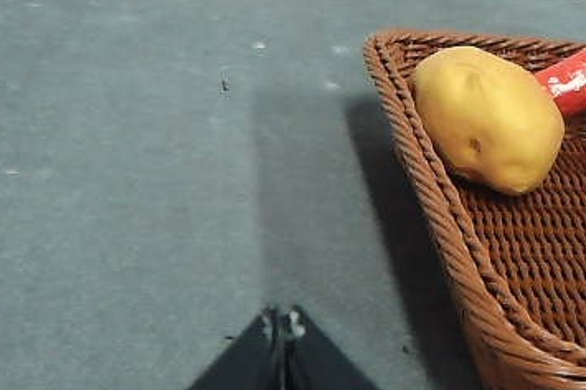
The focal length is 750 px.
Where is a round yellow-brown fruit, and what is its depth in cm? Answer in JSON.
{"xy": [492, 121], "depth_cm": 37.4}
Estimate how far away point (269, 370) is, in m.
0.109
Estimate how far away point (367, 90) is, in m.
0.528
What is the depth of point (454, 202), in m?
0.295
